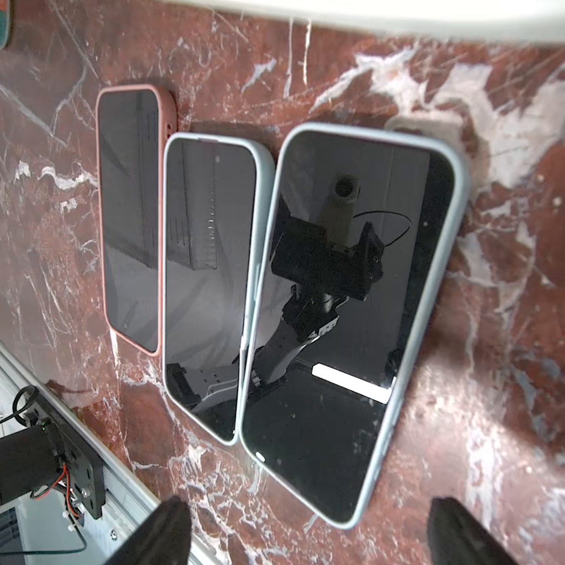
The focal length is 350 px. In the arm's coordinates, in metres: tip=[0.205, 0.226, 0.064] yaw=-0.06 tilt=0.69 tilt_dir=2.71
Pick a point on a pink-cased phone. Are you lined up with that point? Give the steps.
Pink-cased phone: pixel (165, 102)
Spot straight below the gripper: (387, 431)
Offset right in the picture ~ -0.137 m
Offset up in the picture ~ 0.129 m
Picture right, in the arm's axes = (cos(yaw), sin(yaw)) = (cos(-0.06), sin(-0.06)) = (0.998, -0.060)
Picture up, in the arm's axes = (-sin(yaw), cos(yaw)) = (0.060, 0.998)
Move = offset right * picture right + offset up * picture up = -0.137 * (0.998, -0.060) + 0.129 * (0.060, 0.998) = (-0.129, 0.137) m
Goal = tip + move = (0.205, 0.226) + (-0.129, 0.137) = (0.076, 0.363) m
Length of the move = sqrt((-0.129)**2 + 0.137**2) = 0.188 m
Lined up (within 0.02 m)? 0.188 >= 0.02, so no
